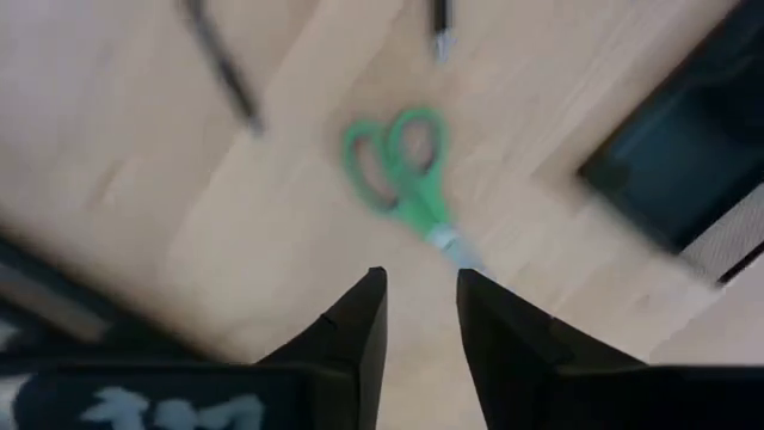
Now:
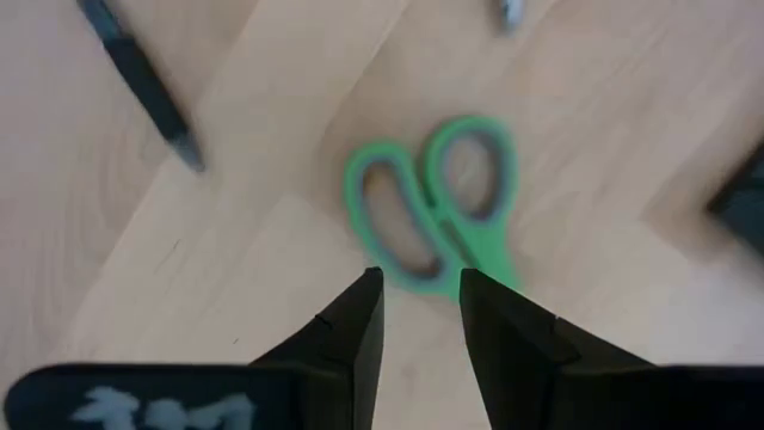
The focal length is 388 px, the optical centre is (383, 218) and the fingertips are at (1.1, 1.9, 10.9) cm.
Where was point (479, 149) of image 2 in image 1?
[424, 130]
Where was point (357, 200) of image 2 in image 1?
[348, 158]
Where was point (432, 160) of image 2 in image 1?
[395, 136]
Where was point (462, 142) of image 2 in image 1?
[414, 125]
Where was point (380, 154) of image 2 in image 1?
[362, 132]
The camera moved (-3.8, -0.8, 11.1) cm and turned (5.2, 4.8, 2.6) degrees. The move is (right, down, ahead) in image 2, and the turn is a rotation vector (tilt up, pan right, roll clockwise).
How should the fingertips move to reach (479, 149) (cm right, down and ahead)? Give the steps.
In image 1: (424, 130)
Lens distortion: small
Corrected for the turn = (424, 130) rotated by (-5.2, -4.8, -2.6) degrees = (388, 166)
Parallax in x = 388 - 479 = -91 px
Pixels from centre = 388 - 383 = 5 px
Depth = (focal length * move right - pixels from centre * move ahead) / parallax = (388 * (-3.8) - 5 * 11.1) / (-91) = (-1474.4 - 55.5) / (-91) = -1529.9 / (-91) = 16.8 cm
Right of the camera = (x - centre x) * depth / focal length = (479 - 383) * 16.8 / 388 = 4.2 cm
Down from the camera = (y - centre y) * depth / focal length = (149 - 218) * 16.8 / 388 = -3.0 cm
Offset = (right, down, depth) - fingertips = (4.2, -3.0, 16.8) - (1.1, 1.9, 10.9) = (3.1, -4.9, 5.9) cm
Would closing now pinch that exact spot? no
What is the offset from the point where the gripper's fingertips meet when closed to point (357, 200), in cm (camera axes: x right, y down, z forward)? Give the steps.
In image 1: (348, 158)
Lens distortion: small
Corrected for the turn = (348, 158) rotated by (-5.2, -4.8, -2.6) degrees = (313, 196)
Parallax in x = 313 - 357 = -44 px
Pixels from centre = 313 - 383 = -70 px
Depth = (focal length * move right - pixels from centre * move ahead) / parallax = (388 * (-3.8) - (-70) * 11.1) / (-44) = (-1474.4 - (-777)) / (-44) = -697.4 / (-44) = 15.8 cm
Right of the camera = (x - centre x) * depth / focal length = (357 - 383) * 15.8 / 388 = -1.1 cm
Down from the camera = (y - centre y) * depth / focal length = (200 - 218) * 15.8 / 388 = -0.7 cm
Offset = (right, down, depth) - fingertips = (-1.1, -0.7, 15.8) - (1.1, 1.9, 10.9) = (-2.2, -2.6, 4.9) cm
Would closing now pinch that exact spot? no
